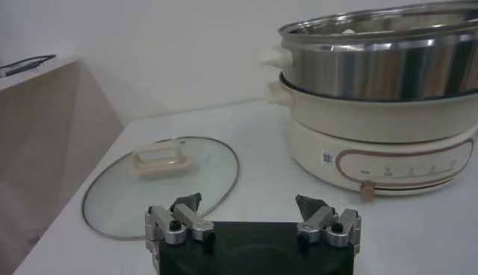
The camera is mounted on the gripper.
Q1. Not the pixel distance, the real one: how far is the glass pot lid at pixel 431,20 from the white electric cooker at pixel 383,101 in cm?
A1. 26.6 cm

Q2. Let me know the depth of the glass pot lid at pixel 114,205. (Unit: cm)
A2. 40.8 cm

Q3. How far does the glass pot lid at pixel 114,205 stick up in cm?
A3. 5.8 cm

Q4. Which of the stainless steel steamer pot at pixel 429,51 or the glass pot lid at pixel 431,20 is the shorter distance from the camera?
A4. the stainless steel steamer pot

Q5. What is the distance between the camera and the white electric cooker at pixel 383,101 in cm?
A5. 26.5 cm

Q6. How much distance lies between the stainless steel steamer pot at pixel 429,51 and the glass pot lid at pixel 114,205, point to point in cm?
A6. 47.0 cm

